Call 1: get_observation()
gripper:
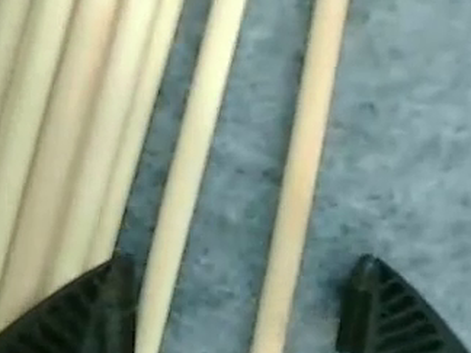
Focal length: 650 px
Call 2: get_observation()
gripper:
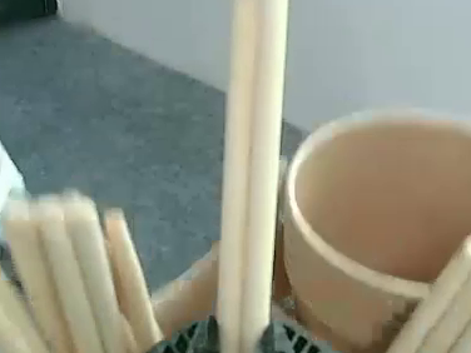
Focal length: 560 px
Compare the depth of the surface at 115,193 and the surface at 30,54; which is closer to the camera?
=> surface at 115,193
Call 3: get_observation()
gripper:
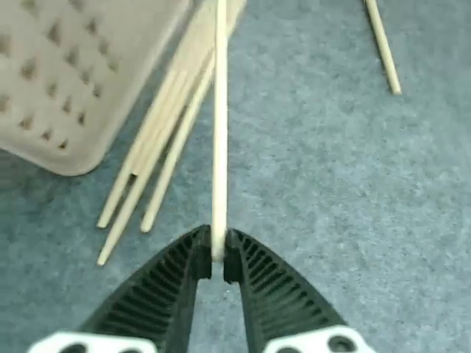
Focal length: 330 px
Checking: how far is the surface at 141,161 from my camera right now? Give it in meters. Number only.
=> 0.20
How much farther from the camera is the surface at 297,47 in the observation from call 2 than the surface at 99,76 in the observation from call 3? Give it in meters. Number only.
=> 0.33
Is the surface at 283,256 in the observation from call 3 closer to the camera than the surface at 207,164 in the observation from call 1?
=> nope
